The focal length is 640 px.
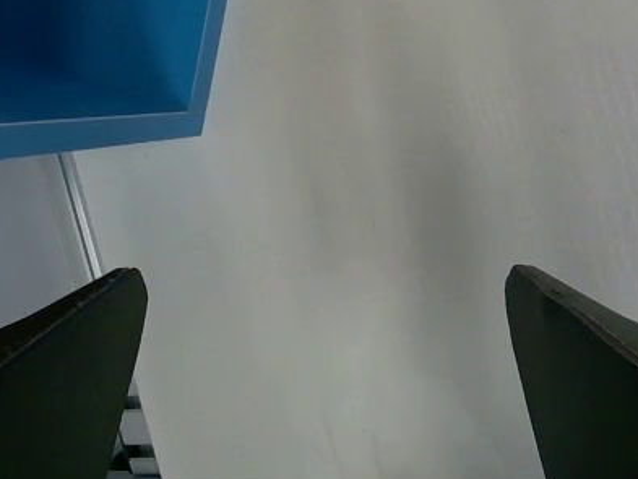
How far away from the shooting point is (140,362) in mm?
333

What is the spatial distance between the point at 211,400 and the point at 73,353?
0.215 metres

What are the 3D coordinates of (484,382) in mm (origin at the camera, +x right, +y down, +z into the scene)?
(65, 56, 253)

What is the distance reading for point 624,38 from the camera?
205 millimetres

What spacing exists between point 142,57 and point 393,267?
143mm

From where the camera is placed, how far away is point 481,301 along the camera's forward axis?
0.246m

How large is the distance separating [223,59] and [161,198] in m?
0.075

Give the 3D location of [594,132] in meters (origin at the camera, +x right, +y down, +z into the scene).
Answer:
(0.095, -0.037, 0.215)

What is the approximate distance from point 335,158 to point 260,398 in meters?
0.122

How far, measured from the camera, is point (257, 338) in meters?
0.297

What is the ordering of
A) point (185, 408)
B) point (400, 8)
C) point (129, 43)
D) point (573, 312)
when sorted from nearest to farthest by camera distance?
point (573, 312)
point (400, 8)
point (129, 43)
point (185, 408)

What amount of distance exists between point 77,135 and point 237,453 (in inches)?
6.99

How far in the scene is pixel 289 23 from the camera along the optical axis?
25.6cm

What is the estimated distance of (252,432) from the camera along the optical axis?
310 mm

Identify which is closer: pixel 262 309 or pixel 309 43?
pixel 309 43

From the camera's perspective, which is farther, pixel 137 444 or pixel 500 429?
pixel 137 444

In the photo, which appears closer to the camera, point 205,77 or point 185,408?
point 205,77

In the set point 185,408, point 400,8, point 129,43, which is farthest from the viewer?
point 185,408

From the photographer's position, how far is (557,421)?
0.118 metres

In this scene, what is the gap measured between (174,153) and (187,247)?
0.045 meters

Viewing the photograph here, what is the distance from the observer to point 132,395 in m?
0.361

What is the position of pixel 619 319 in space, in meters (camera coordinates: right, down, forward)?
(0.051, 0.013, 0.107)

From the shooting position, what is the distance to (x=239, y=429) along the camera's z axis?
0.313 m
